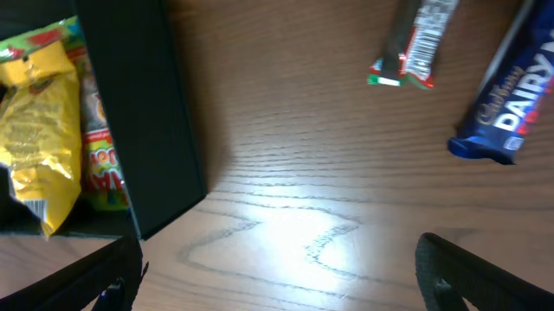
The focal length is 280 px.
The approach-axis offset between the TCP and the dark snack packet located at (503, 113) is 3 in.
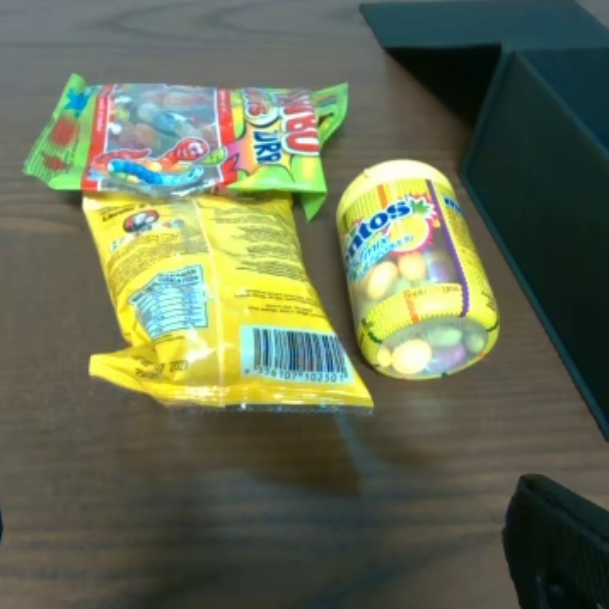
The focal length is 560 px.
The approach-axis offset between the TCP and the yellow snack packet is 4 in.
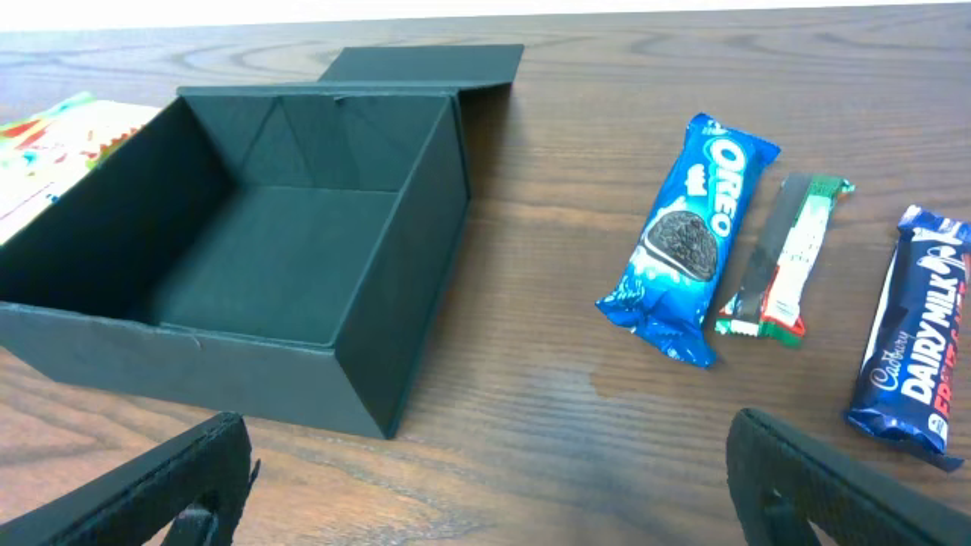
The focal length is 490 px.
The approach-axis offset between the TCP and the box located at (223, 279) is 8 in.
